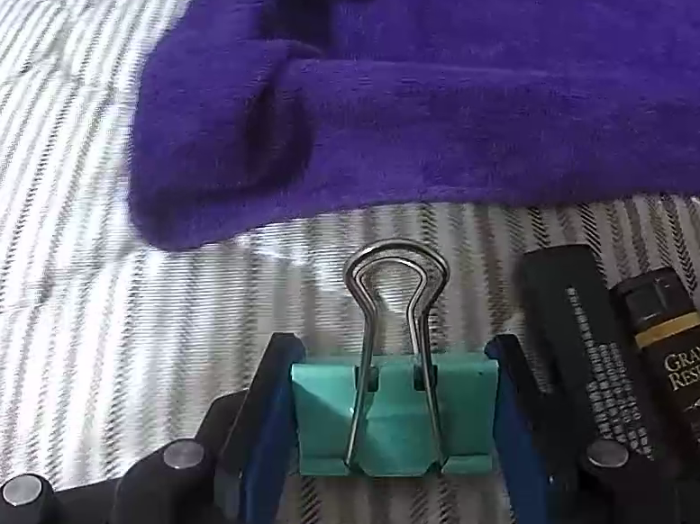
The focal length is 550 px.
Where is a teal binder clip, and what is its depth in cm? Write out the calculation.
Pixel: (374, 414)
Opposite edges: (303, 360), (484, 355)
Apparent size = √((484 - 303)² + (360 - 355)²) = 181 px
Physical size ≈ 3.6 cm
Distance from the camera = focal length · physical size / apparent size = 550 · 3.6 / 181 = 10.9 cm
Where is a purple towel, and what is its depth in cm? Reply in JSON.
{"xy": [454, 20], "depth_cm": 19.7}
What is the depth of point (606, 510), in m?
0.064
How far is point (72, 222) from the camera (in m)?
0.145
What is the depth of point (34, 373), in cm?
11.8
